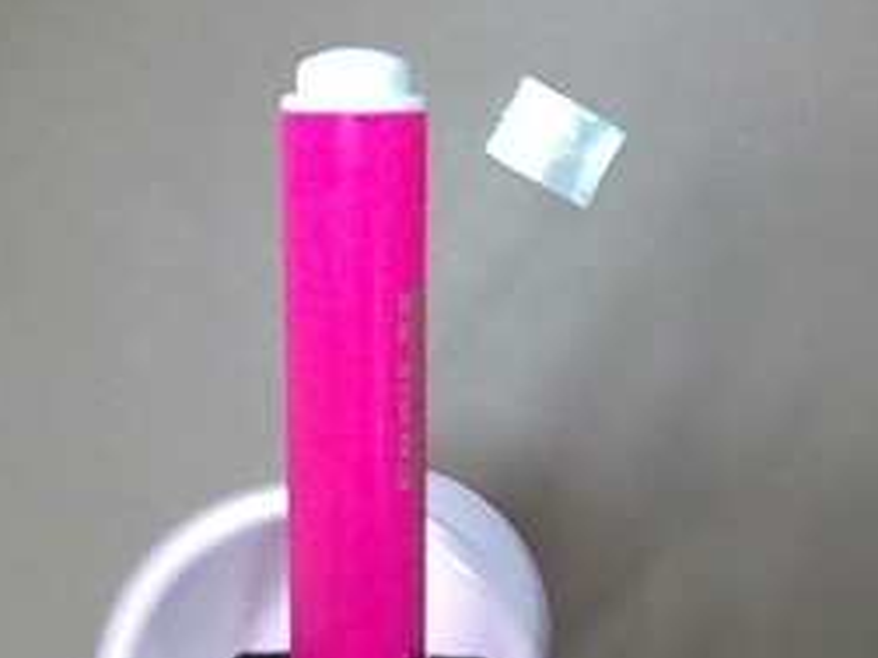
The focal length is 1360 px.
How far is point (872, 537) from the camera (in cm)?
35.1
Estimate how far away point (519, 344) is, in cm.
36.6
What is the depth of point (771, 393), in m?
0.358
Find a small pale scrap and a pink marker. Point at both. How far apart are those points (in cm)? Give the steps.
Small pale scrap: pixel (557, 141), depth ≈ 37.0 cm
Pink marker: pixel (355, 159), depth ≈ 13.0 cm
Difference in the image plane ≈ 4.3 cm
Depth difference = 37.0 - 13.0 = 24.0 cm
Straight-line distance = √(difference in the image plane² + depth difference²) = √(4.3² + 24.0²) = 24.4 cm
